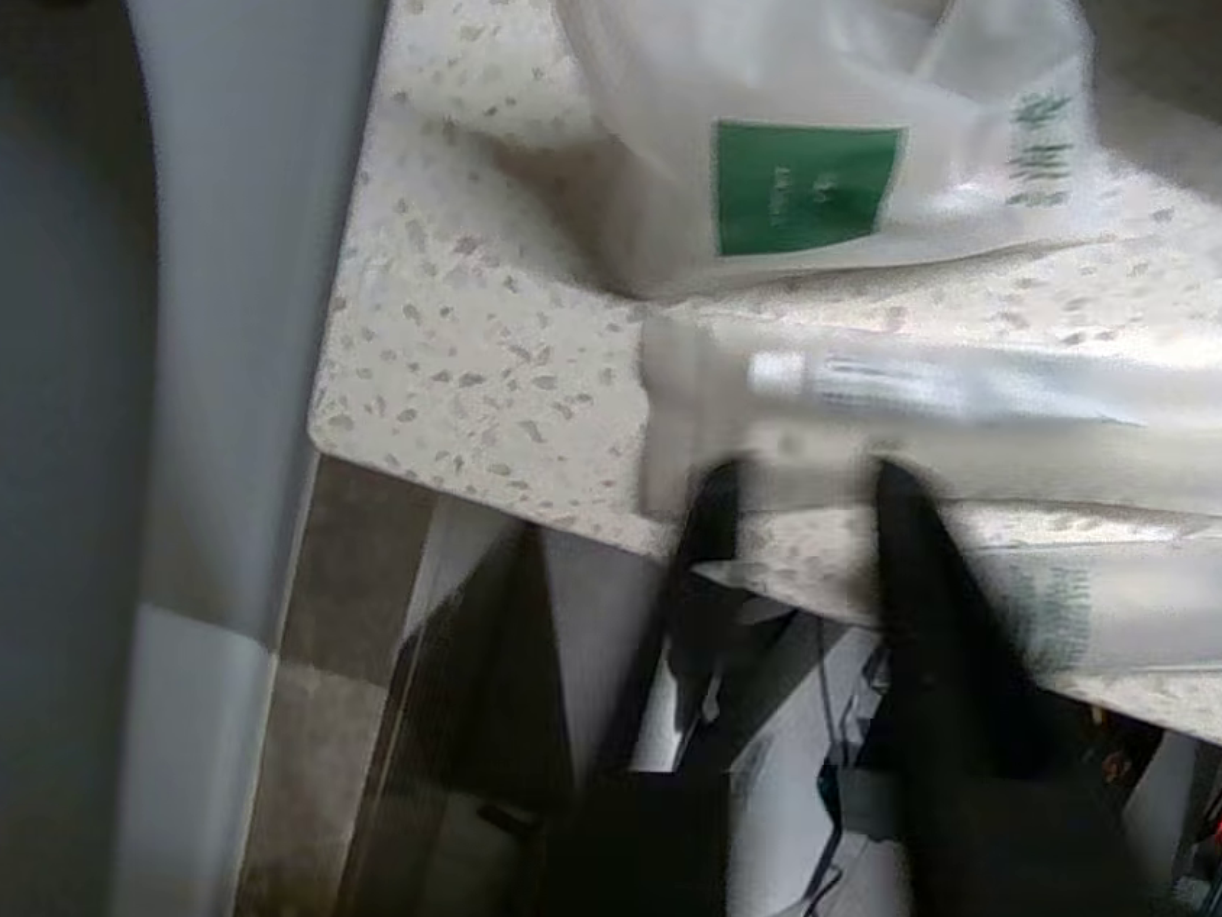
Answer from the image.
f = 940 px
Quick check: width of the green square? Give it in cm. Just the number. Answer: 2.8
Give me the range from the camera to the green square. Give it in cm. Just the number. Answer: 14.7
